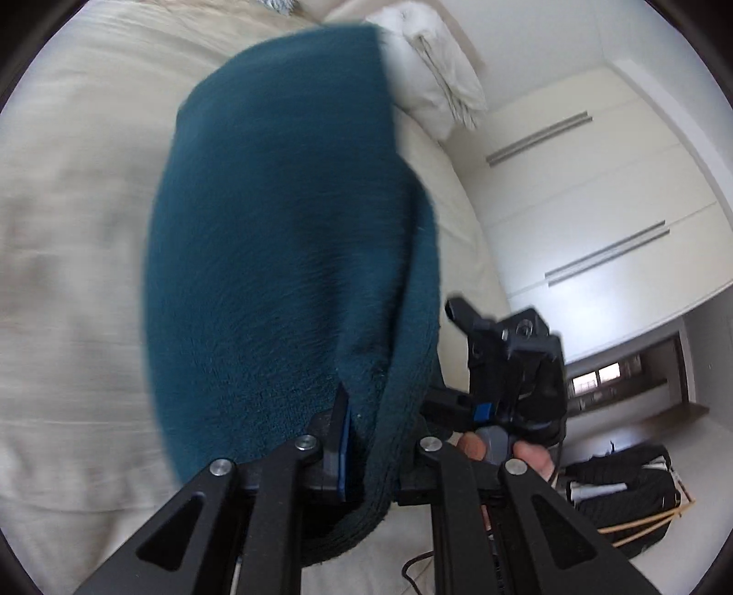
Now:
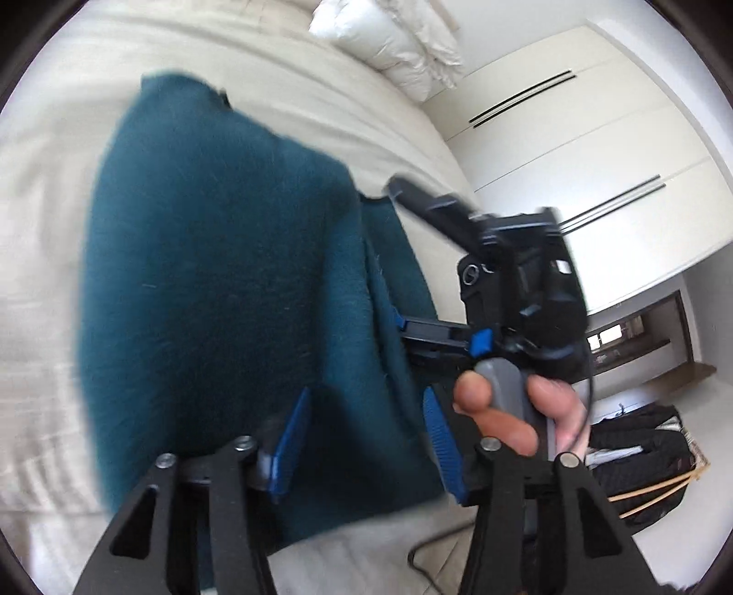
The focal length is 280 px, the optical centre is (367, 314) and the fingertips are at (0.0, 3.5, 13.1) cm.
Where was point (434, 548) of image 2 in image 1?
[418, 564]
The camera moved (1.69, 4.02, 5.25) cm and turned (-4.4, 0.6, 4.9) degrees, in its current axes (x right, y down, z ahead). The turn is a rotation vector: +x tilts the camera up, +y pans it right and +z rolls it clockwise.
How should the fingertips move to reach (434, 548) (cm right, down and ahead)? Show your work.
Same point in image 1: (418, 564)
Lens distortion: too large to triangulate
Depth ≈ 19.1 cm
Right of the camera ≈ 6.4 cm
Down from the camera ≈ 22.3 cm
Offset = (right, down, depth) - fingertips = (6.4, 22.3, 19.1) - (0.0, 3.5, 13.1) = (6.4, 18.8, 6.0) cm
Between the fingers? no
